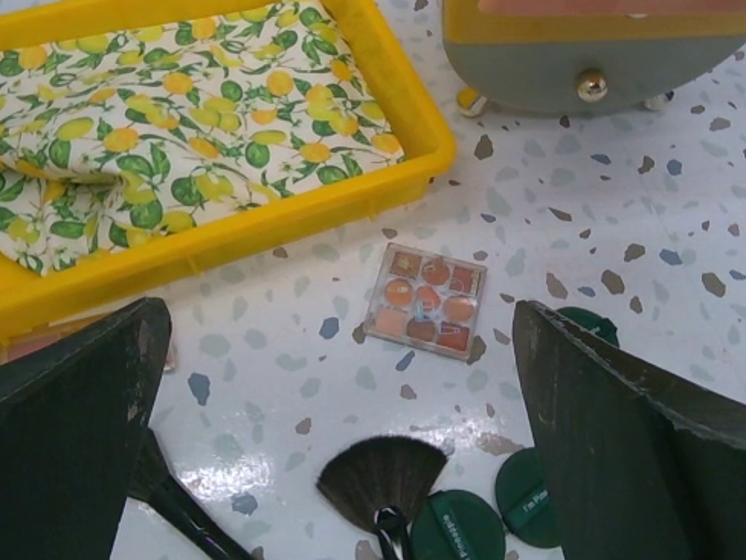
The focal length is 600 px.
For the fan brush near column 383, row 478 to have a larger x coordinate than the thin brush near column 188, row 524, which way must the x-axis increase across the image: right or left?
Right
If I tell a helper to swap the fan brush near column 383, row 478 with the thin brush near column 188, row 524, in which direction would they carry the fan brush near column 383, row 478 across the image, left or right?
Left
